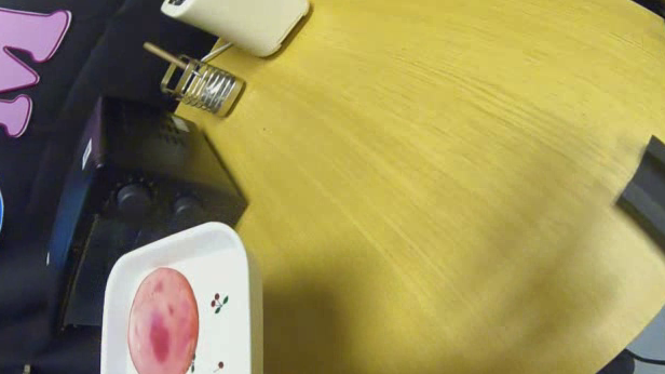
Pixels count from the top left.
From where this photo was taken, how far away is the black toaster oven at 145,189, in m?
Estimated at 0.310m.

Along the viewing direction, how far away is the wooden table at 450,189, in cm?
About 25.7cm from the camera.

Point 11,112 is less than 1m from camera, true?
Yes.

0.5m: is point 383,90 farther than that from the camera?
No.

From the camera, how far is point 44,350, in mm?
Roughly 742mm from the viewpoint.

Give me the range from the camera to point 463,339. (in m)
Depth: 0.207m.

